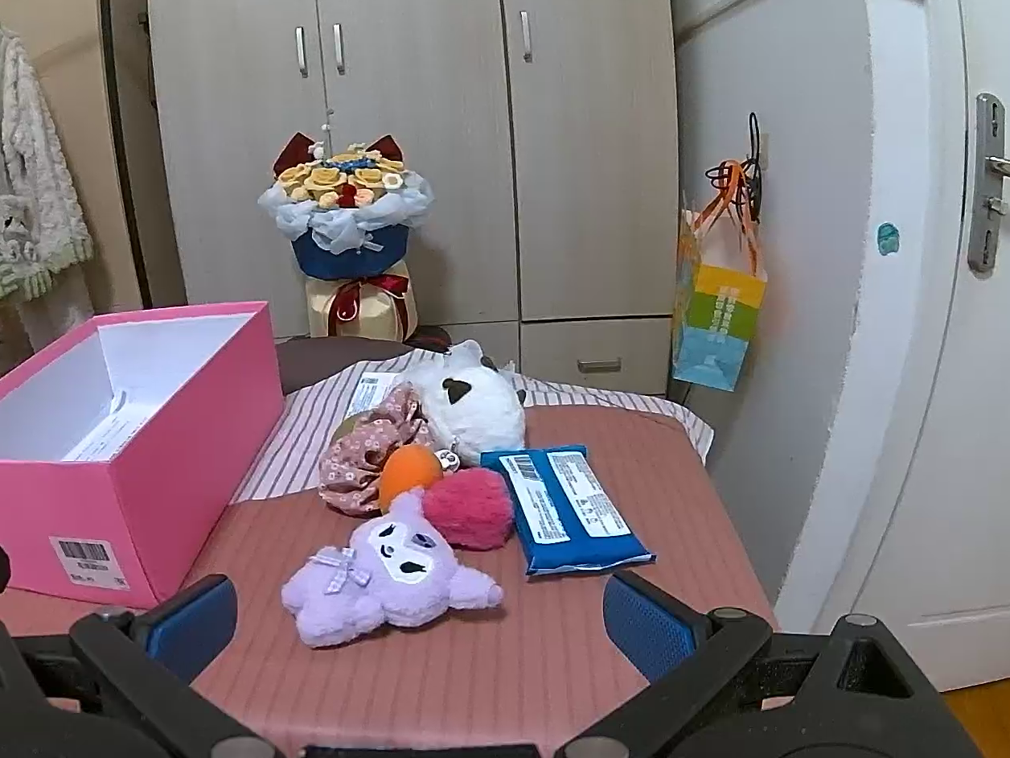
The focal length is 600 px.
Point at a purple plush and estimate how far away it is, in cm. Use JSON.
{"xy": [387, 581], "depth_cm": 31.9}
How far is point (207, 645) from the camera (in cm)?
11.0
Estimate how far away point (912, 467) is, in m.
0.604
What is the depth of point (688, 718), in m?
0.061
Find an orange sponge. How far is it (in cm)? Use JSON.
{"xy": [411, 472], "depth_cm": 39.9}
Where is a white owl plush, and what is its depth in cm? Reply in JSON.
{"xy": [475, 400], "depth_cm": 44.1}
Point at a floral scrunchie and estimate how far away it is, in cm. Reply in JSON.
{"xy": [367, 456], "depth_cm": 42.1}
